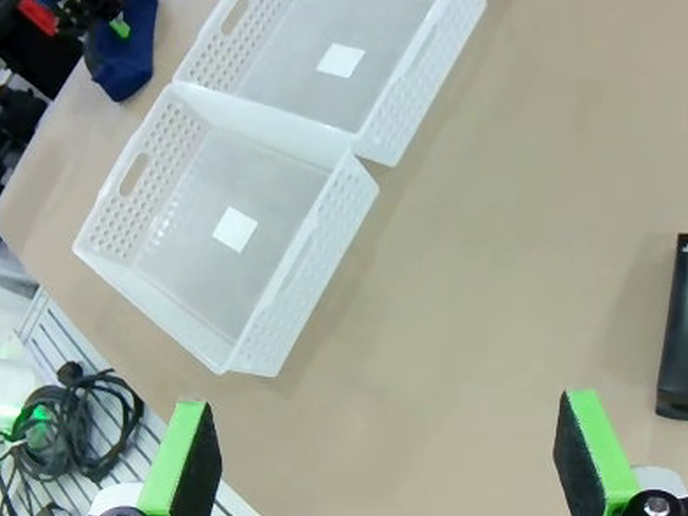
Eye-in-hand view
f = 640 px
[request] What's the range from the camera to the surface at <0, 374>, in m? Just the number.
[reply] 0.902
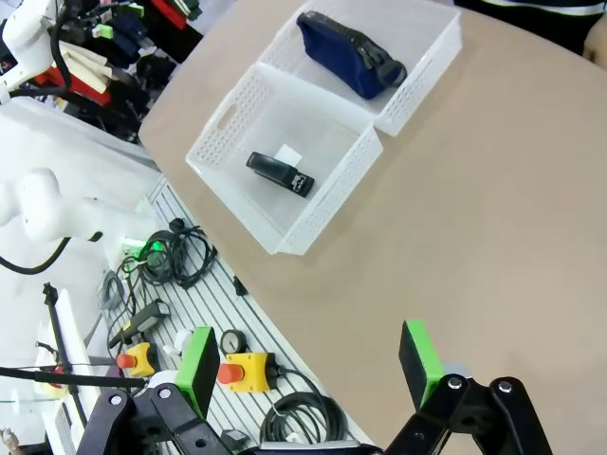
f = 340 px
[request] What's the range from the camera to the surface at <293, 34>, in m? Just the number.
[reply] 0.551
